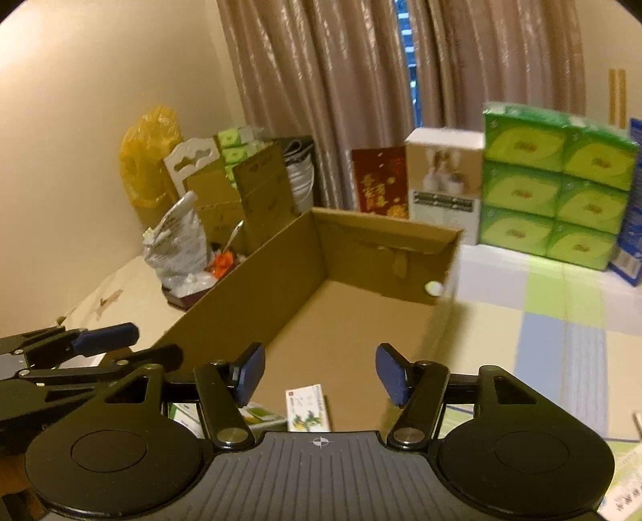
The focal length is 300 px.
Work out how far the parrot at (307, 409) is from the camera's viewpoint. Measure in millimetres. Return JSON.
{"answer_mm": 281}
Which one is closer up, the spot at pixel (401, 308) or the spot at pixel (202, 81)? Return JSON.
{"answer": "spot at pixel (401, 308)"}
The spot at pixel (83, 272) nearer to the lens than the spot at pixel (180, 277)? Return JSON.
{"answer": false}
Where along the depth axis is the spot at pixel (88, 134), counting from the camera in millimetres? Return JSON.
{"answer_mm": 979}
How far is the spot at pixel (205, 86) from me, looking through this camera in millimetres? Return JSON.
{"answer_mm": 1456}
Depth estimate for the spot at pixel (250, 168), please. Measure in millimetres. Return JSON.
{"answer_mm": 1058}
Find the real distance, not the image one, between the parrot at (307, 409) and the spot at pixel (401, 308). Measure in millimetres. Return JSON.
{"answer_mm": 199}
